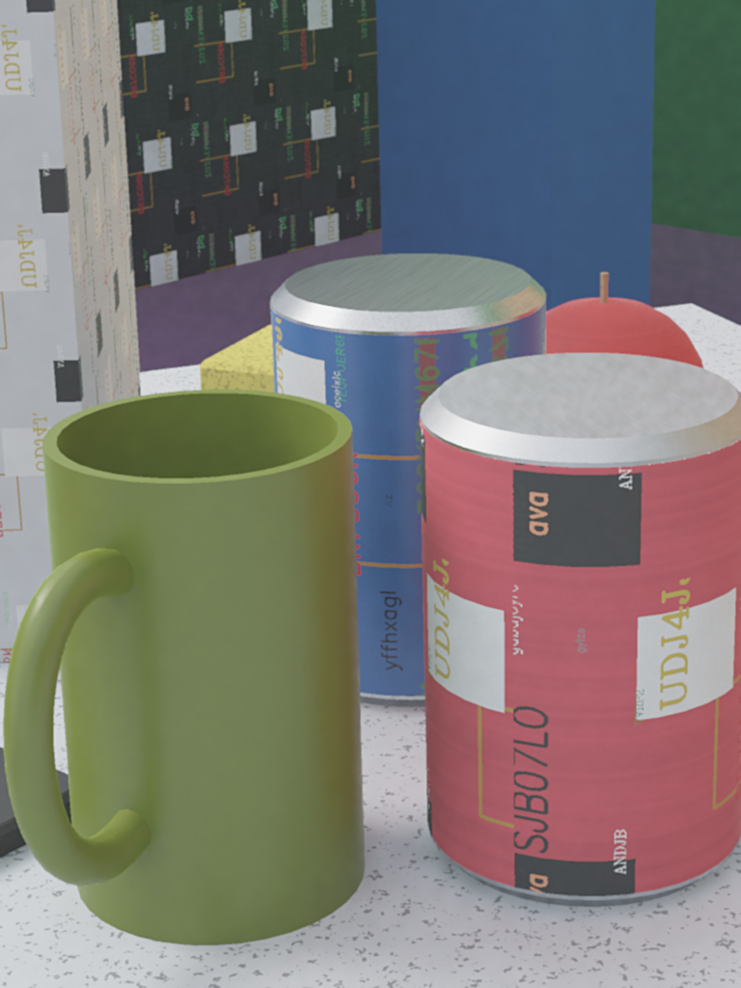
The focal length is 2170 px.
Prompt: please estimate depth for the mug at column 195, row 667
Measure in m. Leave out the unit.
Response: 0.452

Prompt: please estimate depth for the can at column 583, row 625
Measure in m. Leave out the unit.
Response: 0.459

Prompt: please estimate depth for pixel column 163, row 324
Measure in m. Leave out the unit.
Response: 3.409

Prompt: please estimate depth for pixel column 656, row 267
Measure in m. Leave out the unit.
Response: 3.685

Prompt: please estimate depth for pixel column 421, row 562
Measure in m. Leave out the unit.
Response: 0.570

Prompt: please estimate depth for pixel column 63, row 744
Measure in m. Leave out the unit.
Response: 0.572

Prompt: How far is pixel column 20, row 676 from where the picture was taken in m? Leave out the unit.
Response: 0.426

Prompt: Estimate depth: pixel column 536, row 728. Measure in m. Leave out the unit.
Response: 0.470

